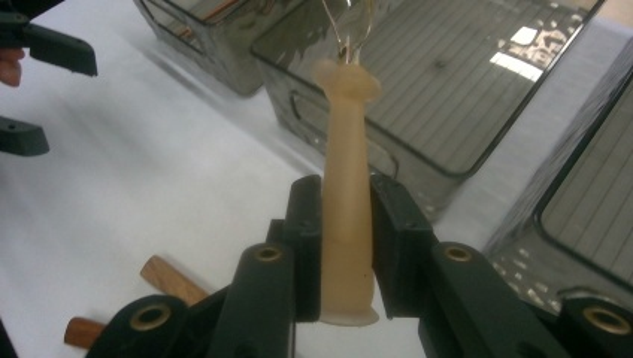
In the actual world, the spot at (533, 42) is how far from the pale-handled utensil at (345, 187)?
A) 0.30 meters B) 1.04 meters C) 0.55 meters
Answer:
A
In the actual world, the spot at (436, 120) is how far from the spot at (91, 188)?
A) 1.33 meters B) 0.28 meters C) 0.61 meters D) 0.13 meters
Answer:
B
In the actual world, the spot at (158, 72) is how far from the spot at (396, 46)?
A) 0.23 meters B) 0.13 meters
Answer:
A
